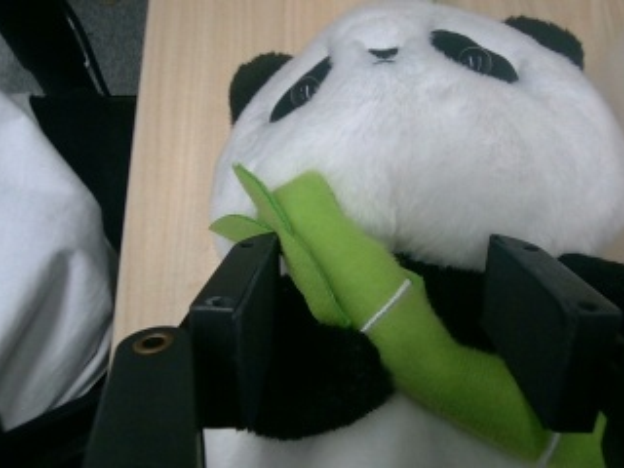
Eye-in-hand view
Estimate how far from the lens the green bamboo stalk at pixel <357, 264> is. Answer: Depth: 9.2 cm.
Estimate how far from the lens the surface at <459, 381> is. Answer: Depth: 8.5 cm.
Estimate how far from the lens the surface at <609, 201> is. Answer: Depth: 11.1 cm.
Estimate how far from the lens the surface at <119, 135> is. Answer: Depth: 33.2 cm.
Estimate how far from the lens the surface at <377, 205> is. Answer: Depth: 10.0 cm.
